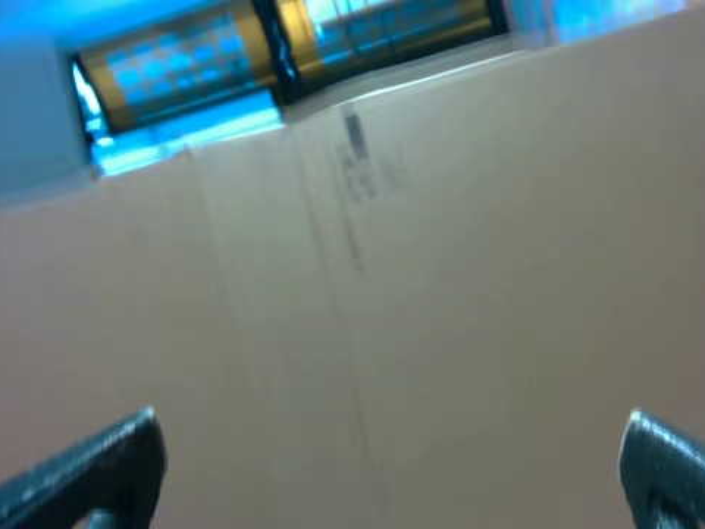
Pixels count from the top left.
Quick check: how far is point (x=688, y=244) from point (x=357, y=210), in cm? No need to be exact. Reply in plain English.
From point (x=688, y=244) to point (x=357, y=210) it is 46 centimetres.
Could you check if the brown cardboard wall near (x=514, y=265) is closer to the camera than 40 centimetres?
No
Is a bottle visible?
No
